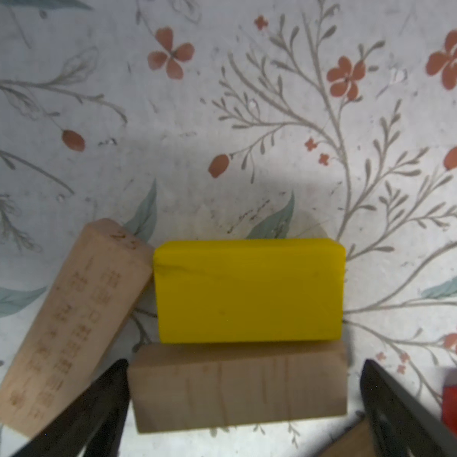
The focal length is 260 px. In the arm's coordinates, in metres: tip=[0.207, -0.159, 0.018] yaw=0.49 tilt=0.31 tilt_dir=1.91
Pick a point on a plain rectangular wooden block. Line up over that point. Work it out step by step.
Plain rectangular wooden block: pixel (237, 396)
Where the gripper would land: (244, 372)
Error right in the picture ≈ -0.004 m
Error up in the picture ≈ 0.000 m
Picture right, in the arm's axes = (cos(yaw), sin(yaw)) = (cos(0.49), sin(0.49)) = (0.882, 0.471)
Picture up, in the arm's axes = (-sin(yaw), cos(yaw)) = (-0.471, 0.882)
Move = error right × picture right + error up × picture up = -0.004 × (0.882, 0.471) + 0.000 × (-0.471, 0.882) = (-0.004, -0.002) m
New position = tip + move = (0.207, -0.159) + (-0.004, -0.002) = (0.203, -0.161) m
Distance to move = √((-0.004)² + (-0.002)²) = 0.004 m
Already lined up (within 0.02 m)? 0.004 < 0.02, so yes
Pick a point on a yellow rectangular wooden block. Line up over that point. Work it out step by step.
Yellow rectangular wooden block: pixel (249, 291)
Where the gripper would land: (244, 372)
Error right in the picture ≈ 0.000 m
Error up in the picture ≈ 0.034 m
Picture right, in the arm's axes = (cos(yaw), sin(yaw)) = (cos(0.49), sin(0.49)) = (0.882, 0.471)
Picture up, in the arm's axes = (-sin(yaw), cos(yaw)) = (-0.471, 0.882)
Move = error right × picture right + error up × picture up = 0.000 × (0.882, 0.471) + 0.034 × (-0.471, 0.882) = (-0.016, 0.030) m
New position = tip + move = (0.207, -0.159) + (-0.016, 0.030) = (0.191, -0.129) m
Distance to move = √((-0.016)² + 0.030²) = 0.034 m
Already lined up (within 0.02 m)? 0.034 ≥ 0.02, so no
